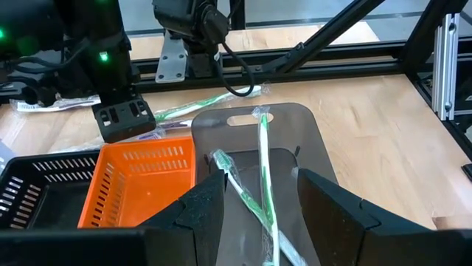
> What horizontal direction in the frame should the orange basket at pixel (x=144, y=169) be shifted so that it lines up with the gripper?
right
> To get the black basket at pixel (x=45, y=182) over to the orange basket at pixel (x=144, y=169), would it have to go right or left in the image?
right
